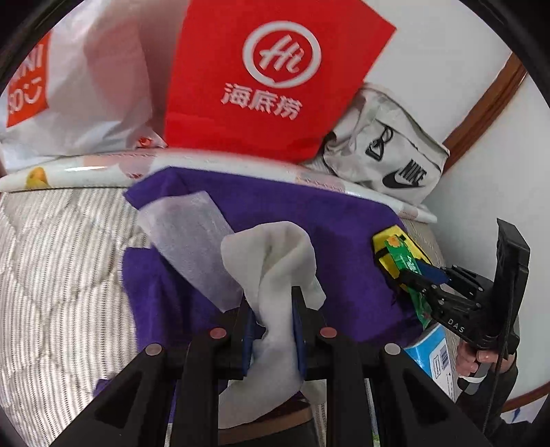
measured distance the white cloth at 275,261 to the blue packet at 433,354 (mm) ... 228
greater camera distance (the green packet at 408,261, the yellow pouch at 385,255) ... yellow pouch
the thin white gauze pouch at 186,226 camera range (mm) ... 157
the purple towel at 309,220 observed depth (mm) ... 260
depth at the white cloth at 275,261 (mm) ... 107
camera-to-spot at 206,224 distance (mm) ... 181
